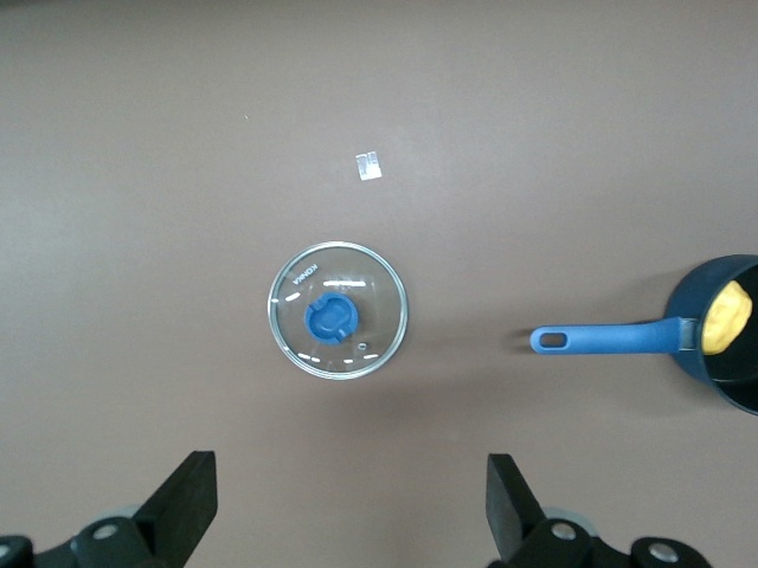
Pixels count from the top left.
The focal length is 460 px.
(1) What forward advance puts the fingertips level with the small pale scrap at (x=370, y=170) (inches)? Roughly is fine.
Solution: 16
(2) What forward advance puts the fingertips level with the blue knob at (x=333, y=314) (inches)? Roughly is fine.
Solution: 15
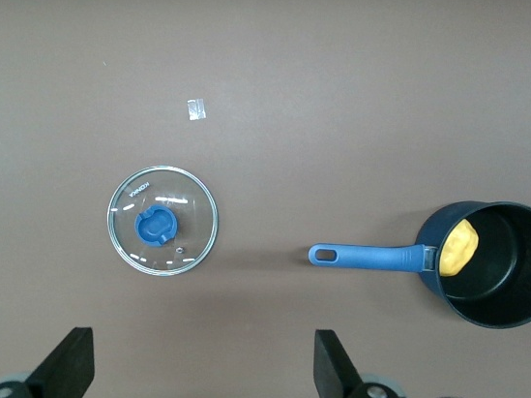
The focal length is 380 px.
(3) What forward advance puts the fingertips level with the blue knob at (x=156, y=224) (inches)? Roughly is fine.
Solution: 15
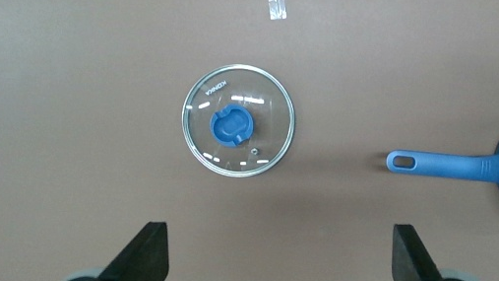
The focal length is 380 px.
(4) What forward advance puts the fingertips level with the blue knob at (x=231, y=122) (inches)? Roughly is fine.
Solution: 15
